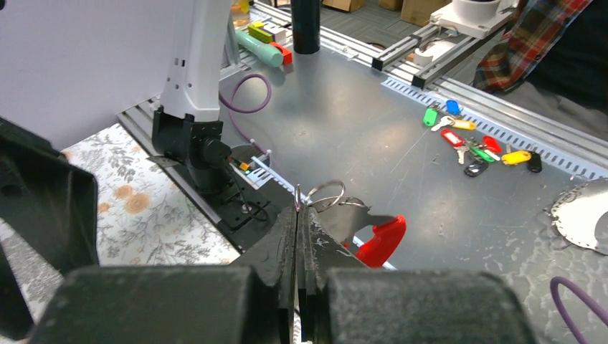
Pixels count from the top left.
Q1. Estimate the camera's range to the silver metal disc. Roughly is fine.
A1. Approximately 45 cm.

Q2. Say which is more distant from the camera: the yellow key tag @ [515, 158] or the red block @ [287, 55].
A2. The red block.

